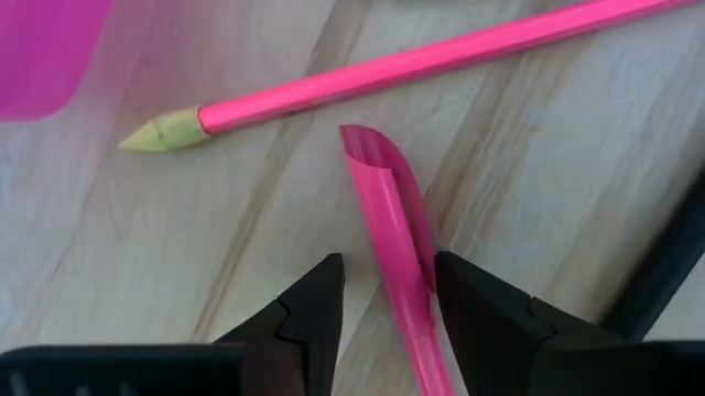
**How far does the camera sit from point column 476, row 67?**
Depth: 3.4 in.

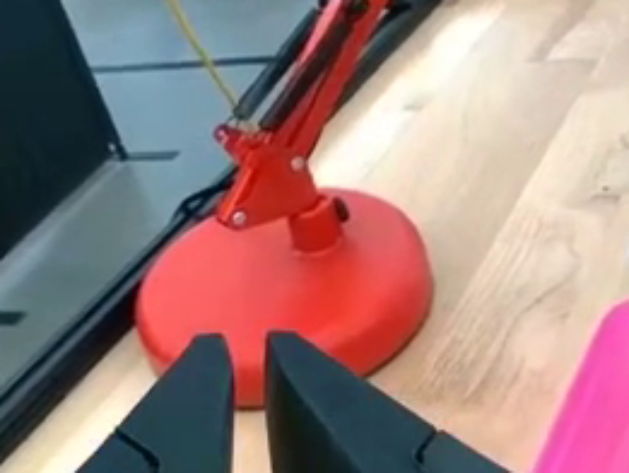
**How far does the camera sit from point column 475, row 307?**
Depth: 14.8 in.

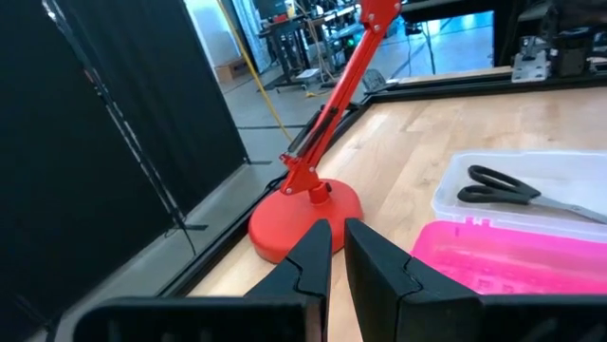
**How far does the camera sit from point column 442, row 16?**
Depth: 40.6 in.

